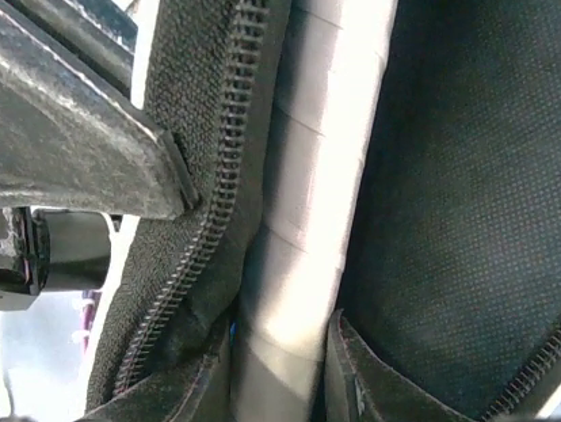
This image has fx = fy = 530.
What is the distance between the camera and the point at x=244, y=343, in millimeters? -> 134 mm.
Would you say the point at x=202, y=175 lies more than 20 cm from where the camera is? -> No.
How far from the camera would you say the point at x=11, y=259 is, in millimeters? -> 333 mm.
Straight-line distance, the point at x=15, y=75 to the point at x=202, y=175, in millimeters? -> 26 mm.
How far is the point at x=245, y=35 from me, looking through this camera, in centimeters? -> 7 cm.
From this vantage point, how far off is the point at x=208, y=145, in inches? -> 3 in.
